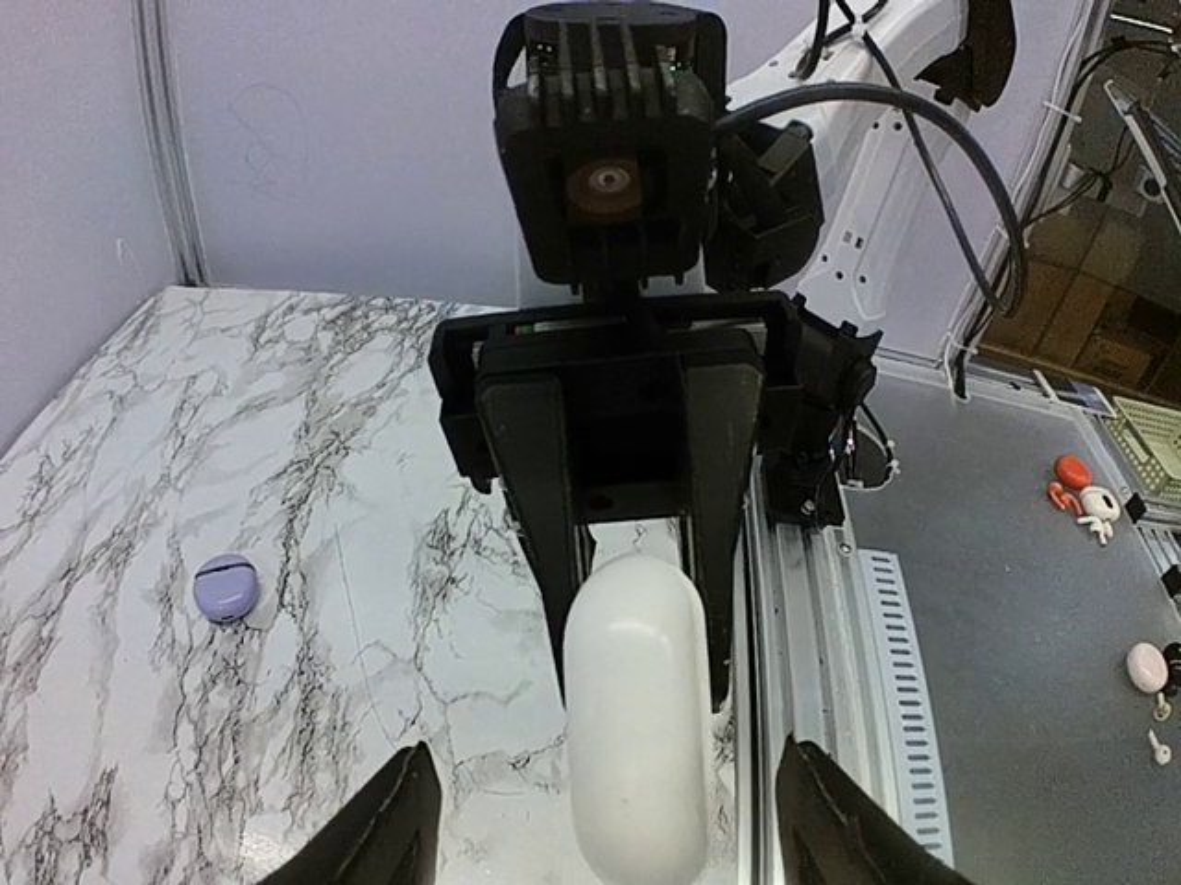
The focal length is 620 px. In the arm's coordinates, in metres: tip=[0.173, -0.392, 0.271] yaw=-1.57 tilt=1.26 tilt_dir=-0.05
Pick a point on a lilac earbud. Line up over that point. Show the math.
Lilac earbud: at (227, 579)
Spot straight below the gripper: (600, 795)
Error right in the picture ≈ -0.229 m
Error up in the picture ≈ 0.181 m
Picture right, in the arm's axes = (cos(yaw), sin(yaw)) = (cos(-1.57), sin(-1.57)) = (0.001, -1.000)
Picture up, in the arm's axes = (-sin(yaw), cos(yaw)) = (1.000, 0.001)
Move = error right × picture right + error up × picture up = -0.229 × (0.001, -1.000) + 0.181 × (1.000, 0.001) = (0.181, 0.229) m
New position = tip + move = (0.173, -0.392) + (0.181, 0.229) = (0.354, -0.163) m
Distance to move = √(0.181² + 0.229²) = 0.292 m
Lined up already (within 0.02 m)? 0.292 ≥ 0.02, so no
